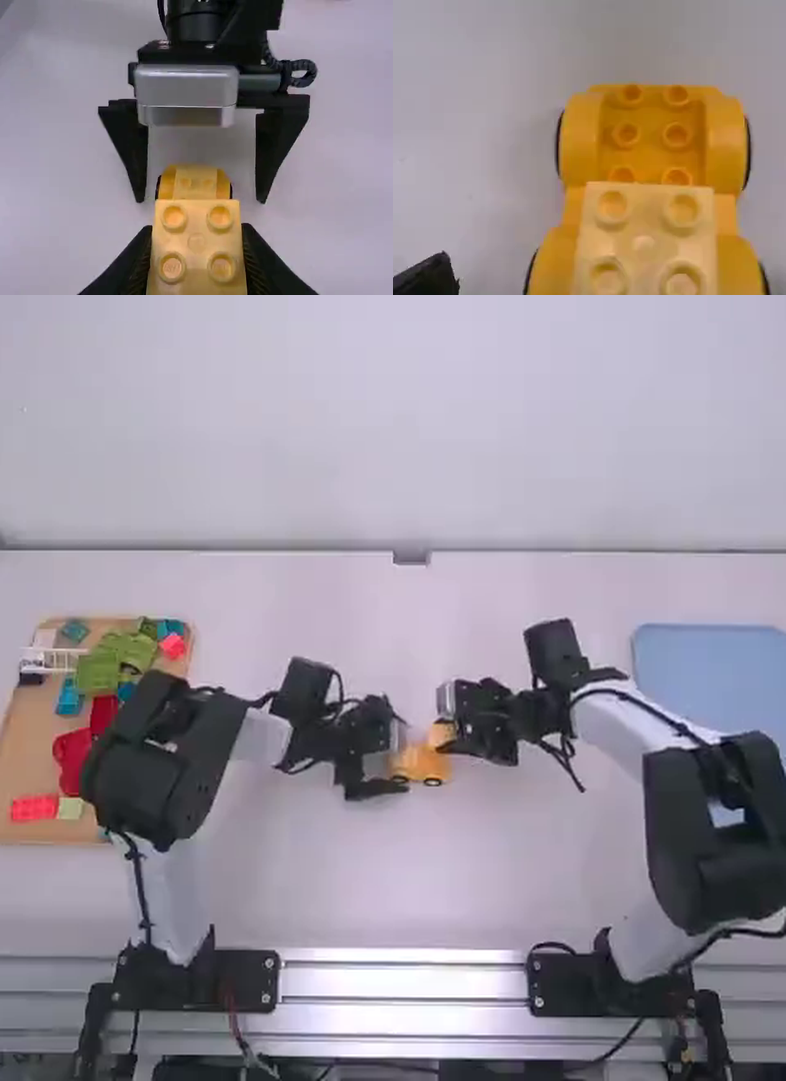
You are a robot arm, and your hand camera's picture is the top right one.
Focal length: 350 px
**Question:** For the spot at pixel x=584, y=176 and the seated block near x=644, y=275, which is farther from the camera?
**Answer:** the spot at pixel x=584, y=176

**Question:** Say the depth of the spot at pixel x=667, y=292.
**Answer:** around 7cm

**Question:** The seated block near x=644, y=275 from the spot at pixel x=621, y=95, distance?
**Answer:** around 6cm

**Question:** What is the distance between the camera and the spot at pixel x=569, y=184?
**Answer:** around 11cm

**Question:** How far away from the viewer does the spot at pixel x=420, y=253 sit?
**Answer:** around 13cm

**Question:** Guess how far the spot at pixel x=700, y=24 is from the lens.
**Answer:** around 17cm

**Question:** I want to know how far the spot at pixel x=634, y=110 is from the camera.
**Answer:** around 12cm

